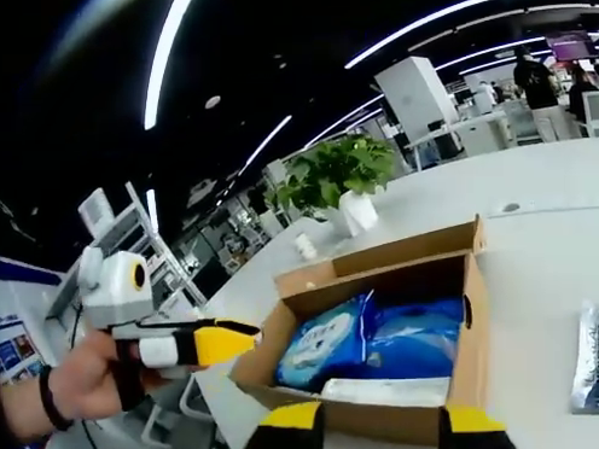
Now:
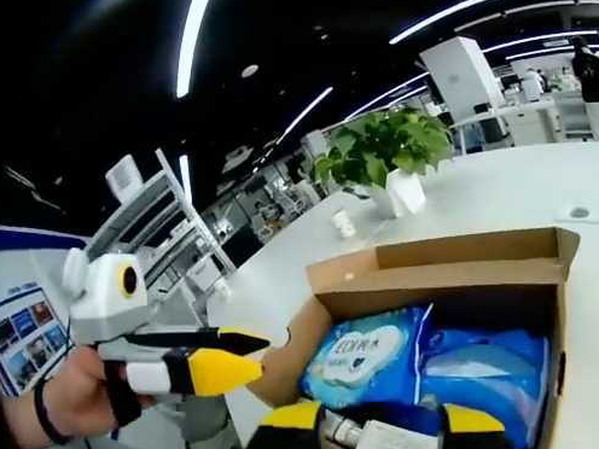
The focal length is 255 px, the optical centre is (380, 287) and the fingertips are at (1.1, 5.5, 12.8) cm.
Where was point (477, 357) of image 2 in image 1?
[412, 323]
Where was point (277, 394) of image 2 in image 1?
[257, 386]
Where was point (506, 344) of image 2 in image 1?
[434, 309]
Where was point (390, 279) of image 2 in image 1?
[342, 279]
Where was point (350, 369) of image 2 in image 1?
[313, 350]
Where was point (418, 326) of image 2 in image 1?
[362, 305]
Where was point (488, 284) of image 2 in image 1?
[413, 265]
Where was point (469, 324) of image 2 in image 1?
[405, 301]
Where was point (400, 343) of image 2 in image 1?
[350, 322]
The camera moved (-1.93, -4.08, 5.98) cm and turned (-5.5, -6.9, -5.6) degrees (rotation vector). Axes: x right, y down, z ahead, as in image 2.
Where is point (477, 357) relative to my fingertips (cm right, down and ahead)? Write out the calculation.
In image 1: (412, 323)
Lens distortion: too large to triangulate
Depth by eye ≈ 18.3 cm
Right of the camera ≈ 7.5 cm
Down from the camera ≈ 5.5 cm
From the fingertips = (right, down, depth) − fingertips = (7.5, 5.5, 18.3) − (1.1, 5.5, 12.8) = (6.4, 0.0, 5.5) cm
If I closed now, would that point be between the fingertips? no
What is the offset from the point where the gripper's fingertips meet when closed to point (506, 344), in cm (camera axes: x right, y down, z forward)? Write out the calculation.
In image 1: (434, 309)
Lens distortion: too large to triangulate
Depth by eye ≈ 18.0 cm
Right of the camera ≈ 9.9 cm
Down from the camera ≈ 4.5 cm
From the fingertips = (right, down, depth) − fingertips = (9.9, 4.5, 18.0) − (1.1, 5.5, 12.8) = (8.8, -1.0, 5.2) cm
If I closed now, would that point be between the fingertips? no
